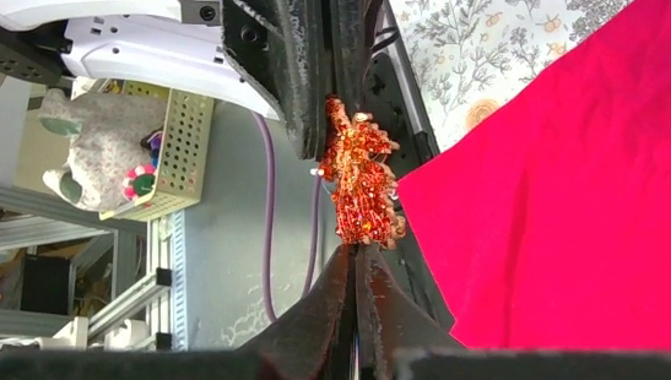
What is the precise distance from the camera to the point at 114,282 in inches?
90.19

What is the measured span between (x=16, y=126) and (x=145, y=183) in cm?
182.4

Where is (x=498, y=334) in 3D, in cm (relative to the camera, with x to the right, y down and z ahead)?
(13.4, 11.8, 43.0)

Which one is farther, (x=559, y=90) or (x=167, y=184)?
(x=167, y=184)

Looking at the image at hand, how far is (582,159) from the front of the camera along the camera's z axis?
42.5 cm

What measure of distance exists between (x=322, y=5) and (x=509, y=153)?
0.36m

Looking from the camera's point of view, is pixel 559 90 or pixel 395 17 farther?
pixel 395 17

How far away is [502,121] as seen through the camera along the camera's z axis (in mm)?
488

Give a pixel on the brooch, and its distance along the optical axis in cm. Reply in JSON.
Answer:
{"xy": [358, 173], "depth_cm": 13.8}

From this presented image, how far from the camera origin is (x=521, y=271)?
17.13 inches

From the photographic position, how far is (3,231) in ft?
7.59

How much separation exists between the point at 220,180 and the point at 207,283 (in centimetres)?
16.1

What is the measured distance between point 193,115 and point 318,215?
0.34 meters

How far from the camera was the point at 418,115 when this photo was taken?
1.884 ft

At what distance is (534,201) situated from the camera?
0.45 m

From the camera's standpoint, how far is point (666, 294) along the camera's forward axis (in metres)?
0.36

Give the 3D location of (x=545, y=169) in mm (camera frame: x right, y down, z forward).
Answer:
(180, -17, 445)

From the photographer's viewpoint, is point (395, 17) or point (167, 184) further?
point (167, 184)
